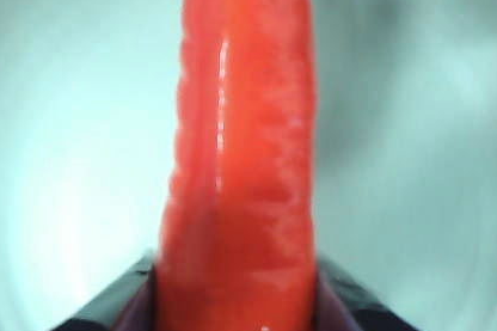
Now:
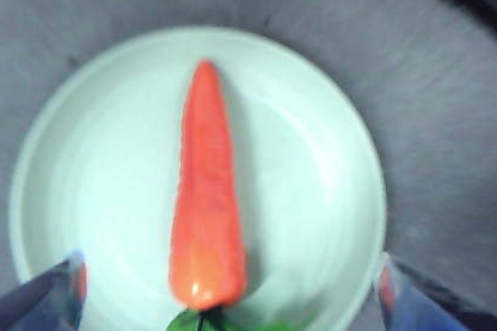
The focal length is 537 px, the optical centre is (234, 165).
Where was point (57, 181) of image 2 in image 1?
out of view
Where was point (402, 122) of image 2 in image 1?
out of view
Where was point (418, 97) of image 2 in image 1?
out of view
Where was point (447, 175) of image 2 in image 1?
out of view
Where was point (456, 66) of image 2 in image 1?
out of view
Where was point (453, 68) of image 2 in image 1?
out of view
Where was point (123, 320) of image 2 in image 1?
out of view
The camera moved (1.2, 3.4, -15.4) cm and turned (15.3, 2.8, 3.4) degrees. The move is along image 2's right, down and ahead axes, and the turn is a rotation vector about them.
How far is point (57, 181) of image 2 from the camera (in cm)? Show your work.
In image 1: out of view, so can't triangulate
Depth by eye: about 30.6 cm
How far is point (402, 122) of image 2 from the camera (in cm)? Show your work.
In image 1: out of view, so can't triangulate
Depth by eye: about 32.4 cm
